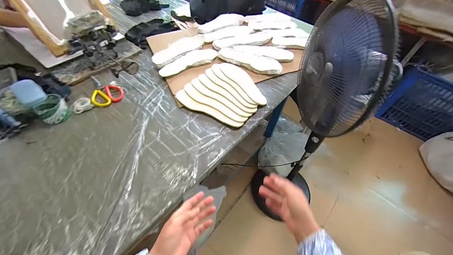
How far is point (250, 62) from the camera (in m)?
0.899
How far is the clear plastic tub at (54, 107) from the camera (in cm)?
67.1
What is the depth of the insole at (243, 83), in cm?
82.0
